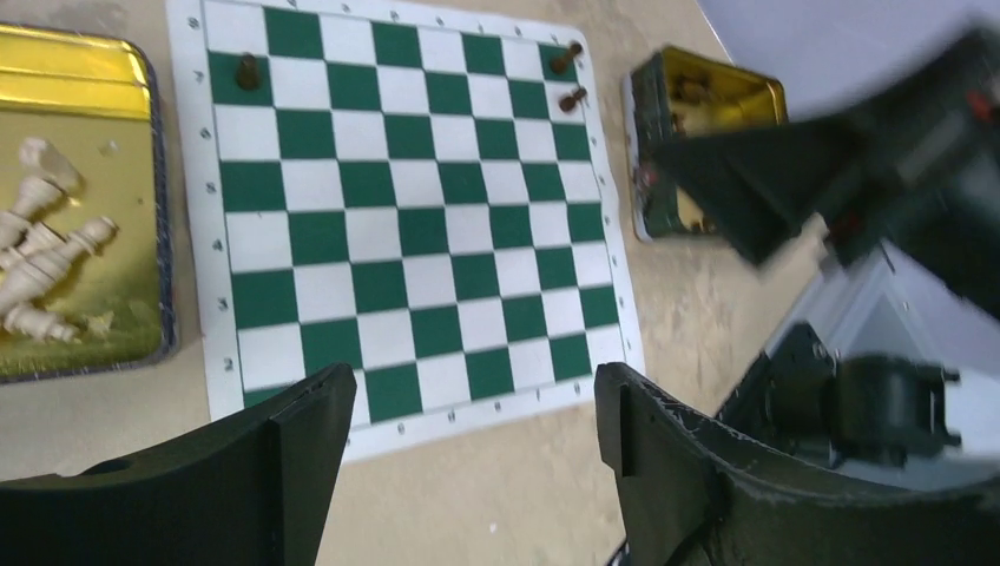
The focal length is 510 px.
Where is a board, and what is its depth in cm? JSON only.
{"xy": [405, 195], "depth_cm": 37.3}
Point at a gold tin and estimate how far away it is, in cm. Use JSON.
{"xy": [78, 81], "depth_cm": 28.0}
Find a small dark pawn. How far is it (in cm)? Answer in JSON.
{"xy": [248, 71], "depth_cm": 32.6}
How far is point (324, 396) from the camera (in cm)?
12.1
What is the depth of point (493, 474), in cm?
37.6
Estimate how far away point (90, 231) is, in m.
0.273
